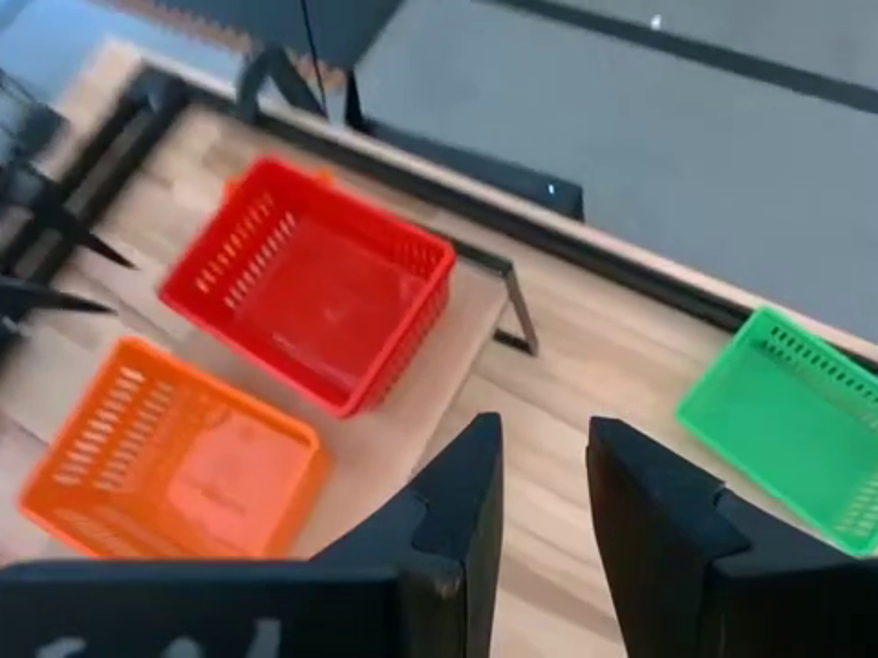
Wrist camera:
**Question:** To find the orange basket located at (180,474) in a copy of this photo rotated 180 degrees, should you look on the right or left?
**Answer:** right

**Question:** Which way, left or right, should you tell someone standing in front of the camera and facing it to turn so the orange basket located at (180,474) is straight ahead?
**Answer:** right

**Question:** After a pan to centre the green basket located at (794,412) that stops halfway, on which side of centre does the green basket located at (794,412) remain, right or left?
**Answer:** right

